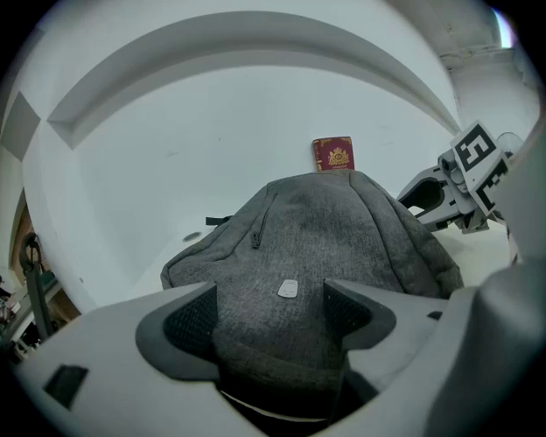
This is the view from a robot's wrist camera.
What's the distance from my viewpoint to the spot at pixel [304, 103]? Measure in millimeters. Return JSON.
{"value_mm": 426}

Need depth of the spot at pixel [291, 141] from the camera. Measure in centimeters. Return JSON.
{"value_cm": 46.4}

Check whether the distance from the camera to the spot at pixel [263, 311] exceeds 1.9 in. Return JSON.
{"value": true}

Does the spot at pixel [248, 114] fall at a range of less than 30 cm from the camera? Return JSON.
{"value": false}

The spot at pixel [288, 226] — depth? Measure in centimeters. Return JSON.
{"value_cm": 19.8}

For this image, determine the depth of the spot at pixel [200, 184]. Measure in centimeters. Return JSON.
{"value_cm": 43.1}

